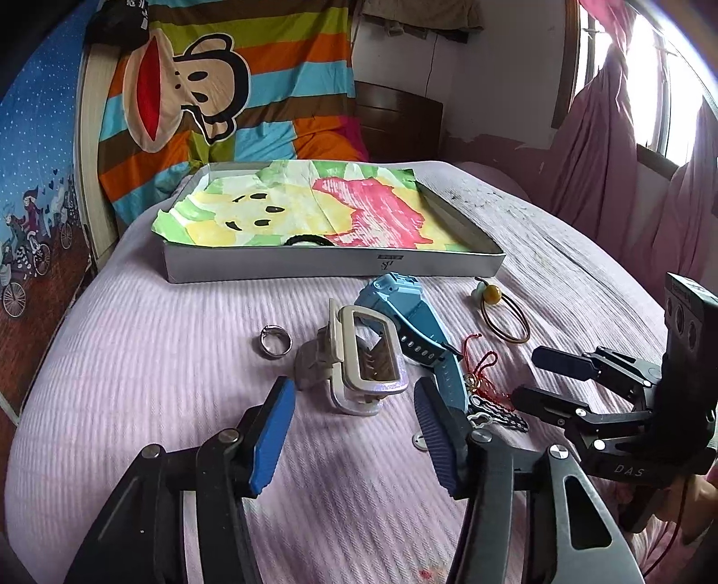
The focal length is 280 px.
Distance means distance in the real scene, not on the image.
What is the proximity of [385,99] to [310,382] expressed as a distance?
1.75 metres

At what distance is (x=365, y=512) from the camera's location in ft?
0.31

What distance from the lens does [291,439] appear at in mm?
118

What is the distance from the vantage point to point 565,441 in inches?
5.77

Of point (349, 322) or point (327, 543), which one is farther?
point (349, 322)

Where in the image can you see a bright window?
[664, 90]

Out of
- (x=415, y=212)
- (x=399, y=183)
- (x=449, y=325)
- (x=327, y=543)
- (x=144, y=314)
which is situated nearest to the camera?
(x=327, y=543)

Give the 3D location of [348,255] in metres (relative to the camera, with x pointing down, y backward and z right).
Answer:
(-0.045, -0.210, -0.004)

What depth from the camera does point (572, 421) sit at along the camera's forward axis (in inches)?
4.43

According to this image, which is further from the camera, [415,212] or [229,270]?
[415,212]

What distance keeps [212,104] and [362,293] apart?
136.6 centimetres

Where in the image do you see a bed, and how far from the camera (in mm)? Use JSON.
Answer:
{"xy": [180, 342], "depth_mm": 134}

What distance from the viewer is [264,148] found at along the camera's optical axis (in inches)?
38.66

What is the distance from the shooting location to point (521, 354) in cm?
19.9

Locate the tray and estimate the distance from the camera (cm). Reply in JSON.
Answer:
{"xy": [337, 265], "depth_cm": 21.6}

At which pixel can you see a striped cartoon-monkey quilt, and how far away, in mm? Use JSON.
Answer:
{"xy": [251, 90], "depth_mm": 945}

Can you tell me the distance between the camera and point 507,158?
1.09 metres

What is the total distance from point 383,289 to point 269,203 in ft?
0.71

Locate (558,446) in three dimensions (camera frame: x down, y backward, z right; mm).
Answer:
(42, -61, 64)

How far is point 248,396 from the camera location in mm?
128

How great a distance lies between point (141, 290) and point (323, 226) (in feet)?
0.65
